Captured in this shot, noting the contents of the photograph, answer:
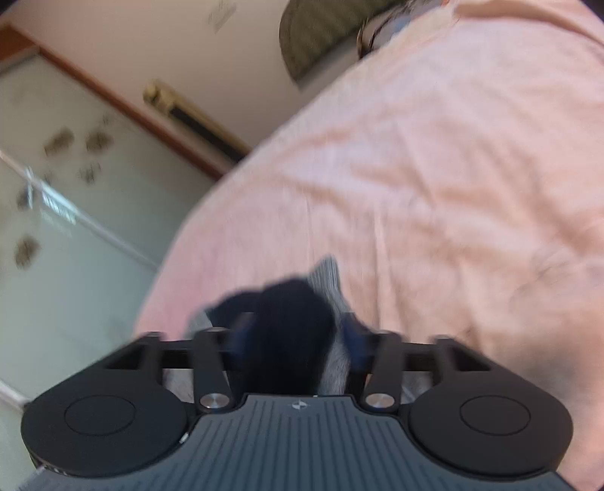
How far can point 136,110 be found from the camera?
4.283 feet

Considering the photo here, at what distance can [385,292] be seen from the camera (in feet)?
0.514

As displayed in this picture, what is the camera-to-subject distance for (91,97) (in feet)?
3.789

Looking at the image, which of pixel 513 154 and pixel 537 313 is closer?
pixel 537 313

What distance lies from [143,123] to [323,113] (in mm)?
1430

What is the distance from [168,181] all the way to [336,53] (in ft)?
3.580

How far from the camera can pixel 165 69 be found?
1146mm

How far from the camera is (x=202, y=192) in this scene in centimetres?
154.0

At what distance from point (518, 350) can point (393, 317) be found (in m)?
0.072

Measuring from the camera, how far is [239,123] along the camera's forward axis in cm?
138.6

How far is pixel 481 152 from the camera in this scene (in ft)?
0.478

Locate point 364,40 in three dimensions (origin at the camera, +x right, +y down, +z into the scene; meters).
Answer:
(0.263, -0.864, 0.871)

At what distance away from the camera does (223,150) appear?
1274 millimetres

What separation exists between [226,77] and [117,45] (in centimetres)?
73.7

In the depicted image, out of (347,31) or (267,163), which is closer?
(267,163)

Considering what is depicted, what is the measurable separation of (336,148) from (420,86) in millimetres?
129

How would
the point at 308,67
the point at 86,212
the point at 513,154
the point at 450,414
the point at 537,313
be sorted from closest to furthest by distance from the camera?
1. the point at 450,414
2. the point at 537,313
3. the point at 513,154
4. the point at 86,212
5. the point at 308,67

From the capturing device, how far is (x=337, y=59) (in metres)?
1.100

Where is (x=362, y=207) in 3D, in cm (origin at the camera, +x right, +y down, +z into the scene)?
(5.0, -3.8, 22.0)

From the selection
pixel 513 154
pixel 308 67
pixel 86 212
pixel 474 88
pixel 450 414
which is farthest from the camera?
pixel 308 67

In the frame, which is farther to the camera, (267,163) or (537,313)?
(267,163)

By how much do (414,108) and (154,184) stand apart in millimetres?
1401

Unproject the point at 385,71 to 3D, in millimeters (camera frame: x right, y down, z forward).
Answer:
(134, -284, 355)
